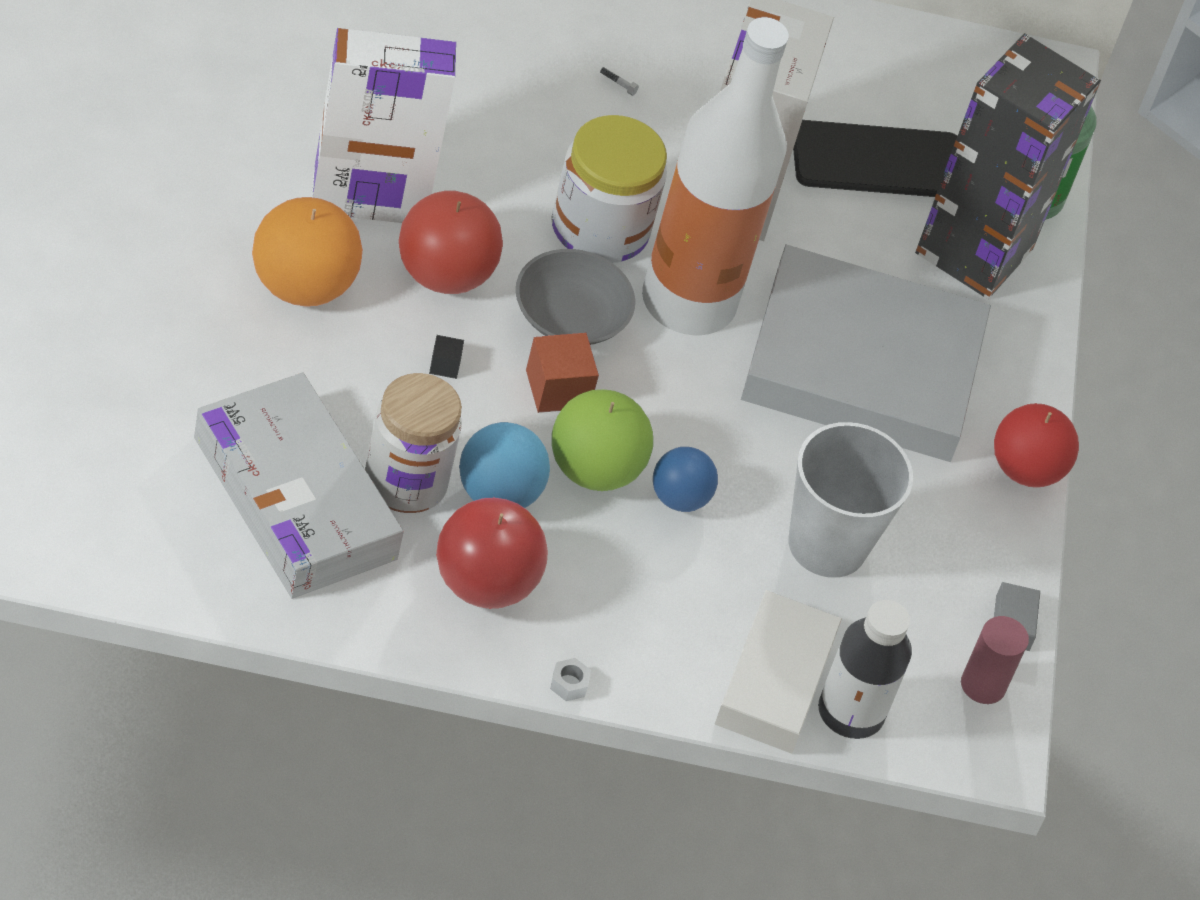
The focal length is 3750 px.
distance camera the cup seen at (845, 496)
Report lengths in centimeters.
280 cm
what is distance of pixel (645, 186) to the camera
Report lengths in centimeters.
287 cm
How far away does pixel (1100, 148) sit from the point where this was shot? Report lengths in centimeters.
429 cm
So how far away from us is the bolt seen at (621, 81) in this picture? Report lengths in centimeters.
304 cm
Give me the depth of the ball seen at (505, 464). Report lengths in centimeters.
272 cm
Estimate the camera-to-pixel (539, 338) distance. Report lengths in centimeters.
282 cm
